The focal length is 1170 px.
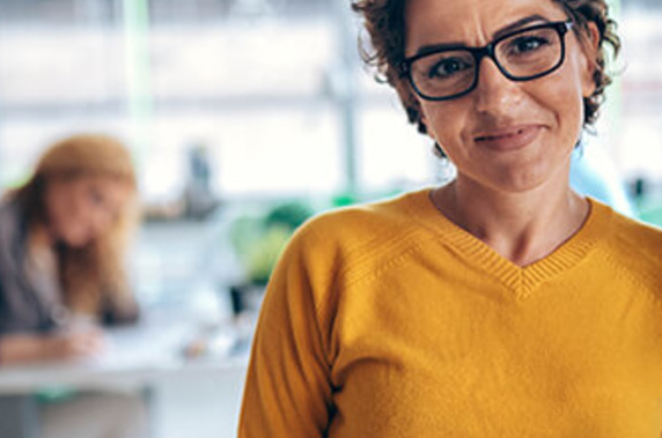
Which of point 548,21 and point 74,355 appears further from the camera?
point 74,355

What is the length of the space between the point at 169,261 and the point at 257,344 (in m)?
4.12

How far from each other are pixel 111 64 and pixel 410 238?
4.74 metres

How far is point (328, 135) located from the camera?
5.55 m

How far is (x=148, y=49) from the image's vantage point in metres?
5.58

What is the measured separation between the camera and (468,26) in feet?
3.17

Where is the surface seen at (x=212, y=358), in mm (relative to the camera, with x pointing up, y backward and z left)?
(-301, -2513, 255)

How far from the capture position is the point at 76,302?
2.98m

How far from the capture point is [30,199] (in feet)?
9.43

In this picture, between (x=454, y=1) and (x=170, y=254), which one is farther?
(x=170, y=254)

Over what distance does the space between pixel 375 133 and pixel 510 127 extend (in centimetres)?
456

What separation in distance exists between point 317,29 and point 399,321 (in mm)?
4672

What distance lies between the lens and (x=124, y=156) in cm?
292

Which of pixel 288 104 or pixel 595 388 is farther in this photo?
pixel 288 104

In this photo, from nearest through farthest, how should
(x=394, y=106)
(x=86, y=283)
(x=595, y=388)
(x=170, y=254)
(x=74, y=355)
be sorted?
1. (x=595, y=388)
2. (x=394, y=106)
3. (x=74, y=355)
4. (x=86, y=283)
5. (x=170, y=254)

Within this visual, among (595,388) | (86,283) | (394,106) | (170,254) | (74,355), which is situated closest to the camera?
(595,388)

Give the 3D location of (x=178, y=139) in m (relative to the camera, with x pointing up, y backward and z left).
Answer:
(0.38, -5.59, 0.72)

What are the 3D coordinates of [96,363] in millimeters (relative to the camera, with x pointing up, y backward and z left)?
(-309, -2489, 500)

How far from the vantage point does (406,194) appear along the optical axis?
3.53 ft

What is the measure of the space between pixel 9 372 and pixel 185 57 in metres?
3.34

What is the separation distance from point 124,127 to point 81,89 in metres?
0.27

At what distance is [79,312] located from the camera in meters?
3.00

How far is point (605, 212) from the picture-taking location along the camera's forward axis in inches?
41.1
